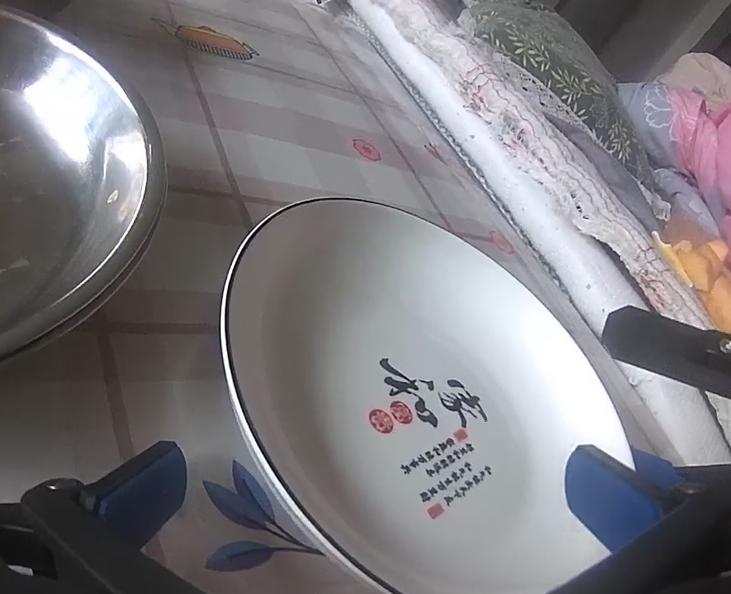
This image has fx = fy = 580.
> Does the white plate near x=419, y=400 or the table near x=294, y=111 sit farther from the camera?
In this photo, of the white plate near x=419, y=400 and the table near x=294, y=111, the more distant one is the table.
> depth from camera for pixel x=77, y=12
The scene depth at pixel x=77, y=12 is 30.0 centimeters.
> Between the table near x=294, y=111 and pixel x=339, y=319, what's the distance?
The table near x=294, y=111 and pixel x=339, y=319 are 18.2 centimeters apart.
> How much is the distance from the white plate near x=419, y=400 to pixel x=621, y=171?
From the white plate near x=419, y=400 to pixel x=621, y=171 it is 43.4 centimeters.
